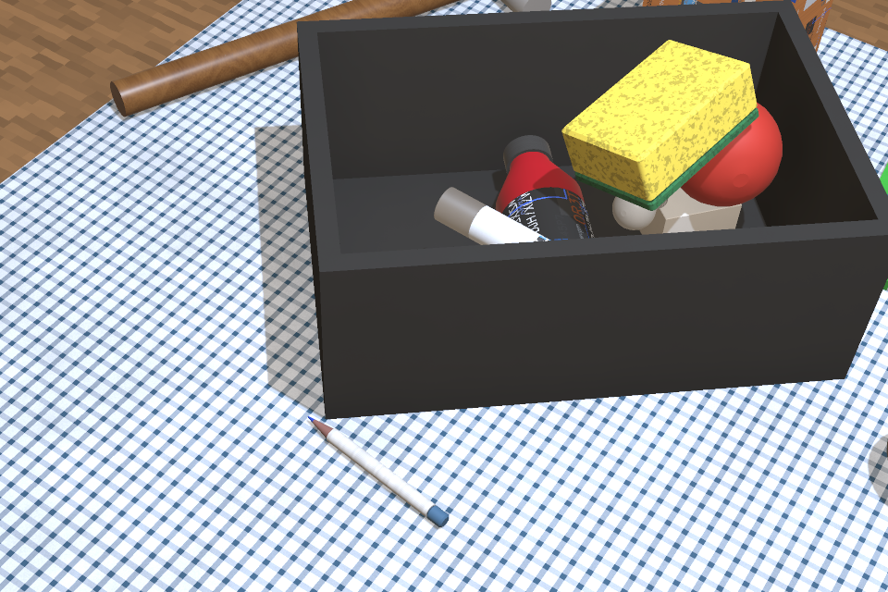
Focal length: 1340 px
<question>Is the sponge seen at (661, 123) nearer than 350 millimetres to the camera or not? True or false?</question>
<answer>false</answer>
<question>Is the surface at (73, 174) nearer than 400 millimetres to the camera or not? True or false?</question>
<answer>false</answer>
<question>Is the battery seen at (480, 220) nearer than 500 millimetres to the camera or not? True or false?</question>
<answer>false</answer>
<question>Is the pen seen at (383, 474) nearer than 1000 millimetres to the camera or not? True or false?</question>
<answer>true</answer>
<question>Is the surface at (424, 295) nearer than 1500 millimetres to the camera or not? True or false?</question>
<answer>true</answer>
